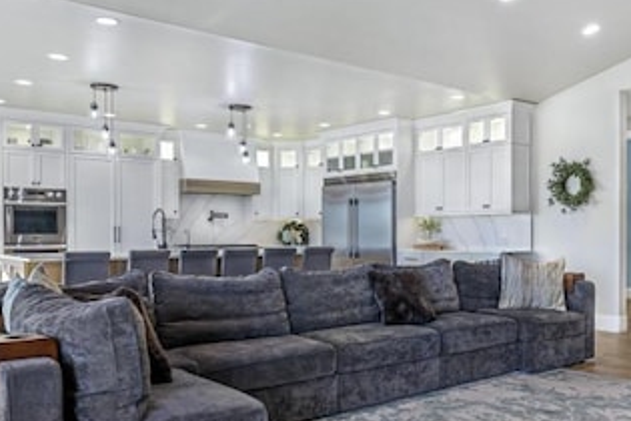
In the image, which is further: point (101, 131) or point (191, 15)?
point (101, 131)

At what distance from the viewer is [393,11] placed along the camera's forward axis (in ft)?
17.2

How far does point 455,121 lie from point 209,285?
5.06 m

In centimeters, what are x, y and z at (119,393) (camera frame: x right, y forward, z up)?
(-66, 224, -64)

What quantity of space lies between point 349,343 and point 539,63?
4.20 m

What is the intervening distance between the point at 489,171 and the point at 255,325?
4564 millimetres

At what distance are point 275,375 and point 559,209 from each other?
5.02 metres

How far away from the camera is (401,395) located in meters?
3.97

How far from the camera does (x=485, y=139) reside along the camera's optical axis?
773 cm

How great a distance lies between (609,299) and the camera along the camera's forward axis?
261 inches

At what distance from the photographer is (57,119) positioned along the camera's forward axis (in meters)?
8.43

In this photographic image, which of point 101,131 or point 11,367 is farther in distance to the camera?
point 101,131

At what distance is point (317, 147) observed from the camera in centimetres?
1004

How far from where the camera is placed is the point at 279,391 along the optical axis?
352 cm

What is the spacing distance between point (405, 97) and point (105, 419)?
19.1 feet

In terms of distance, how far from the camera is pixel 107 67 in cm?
634

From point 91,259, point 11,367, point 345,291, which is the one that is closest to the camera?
point 11,367

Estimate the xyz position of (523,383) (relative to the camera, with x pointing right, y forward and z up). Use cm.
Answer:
(151, 426, -126)

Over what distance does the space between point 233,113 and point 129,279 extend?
477 centimetres

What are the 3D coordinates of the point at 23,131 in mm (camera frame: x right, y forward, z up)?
(-3493, 8337, 933)

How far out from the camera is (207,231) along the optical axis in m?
9.88

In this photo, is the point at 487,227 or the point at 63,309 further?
the point at 487,227

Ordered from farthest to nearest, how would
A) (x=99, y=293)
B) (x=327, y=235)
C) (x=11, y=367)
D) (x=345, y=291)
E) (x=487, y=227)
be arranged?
(x=327, y=235), (x=487, y=227), (x=345, y=291), (x=99, y=293), (x=11, y=367)
